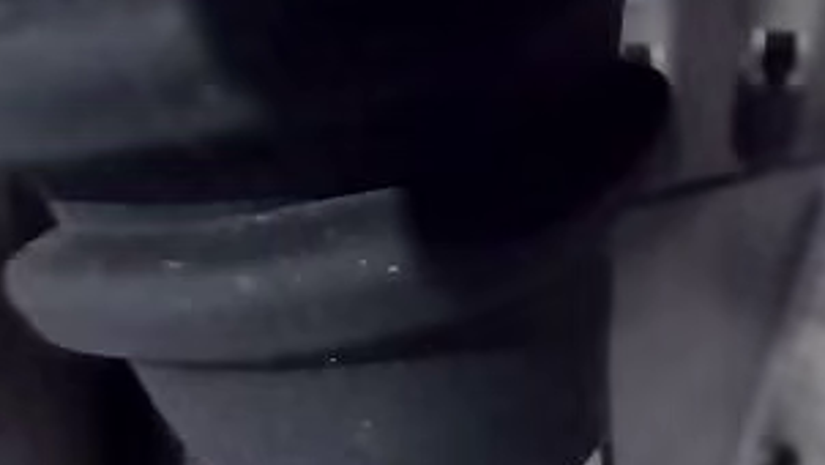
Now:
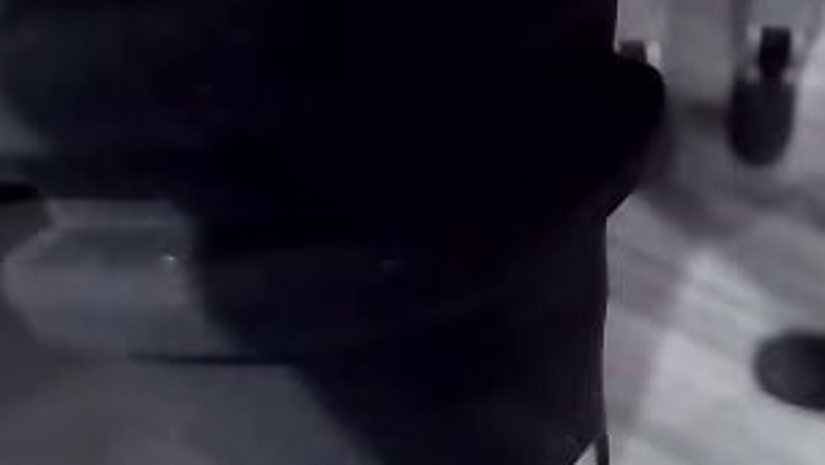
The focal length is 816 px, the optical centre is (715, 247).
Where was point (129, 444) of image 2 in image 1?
out of view
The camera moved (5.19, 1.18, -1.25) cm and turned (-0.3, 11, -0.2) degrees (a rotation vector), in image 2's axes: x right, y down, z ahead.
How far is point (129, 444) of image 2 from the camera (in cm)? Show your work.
Match in image 1: out of view, so can't triangulate
Depth by eye ≈ 23.2 cm
